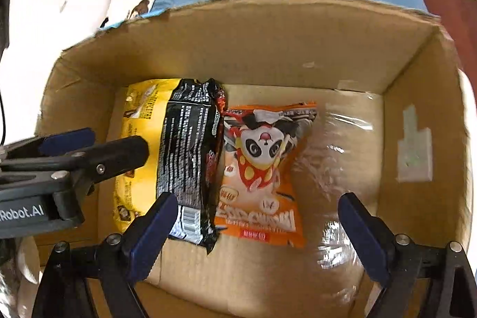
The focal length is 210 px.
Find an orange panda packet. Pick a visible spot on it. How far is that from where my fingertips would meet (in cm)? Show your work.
Where the fingertips would meet: at (258, 192), depth ≈ 12.9 cm
Orange panda packet: at (257, 202), depth ≈ 13.5 cm
Forward = object depth - fingertip depth = 13.5 - 12.9 = 0.6 cm
Right of the fingertips ≈ 0.0 cm
Down from the fingertips ≈ 0.9 cm
Distance = sqrt(forward^2 + right^2 + down^2) = sqrt(0.6^2 + 0.0^2 + 0.9^2) = 1.1 cm
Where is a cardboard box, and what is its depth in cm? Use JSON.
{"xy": [367, 46], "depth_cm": 9.7}
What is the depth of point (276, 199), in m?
0.133
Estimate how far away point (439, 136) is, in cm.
7.6
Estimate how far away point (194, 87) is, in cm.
16.5
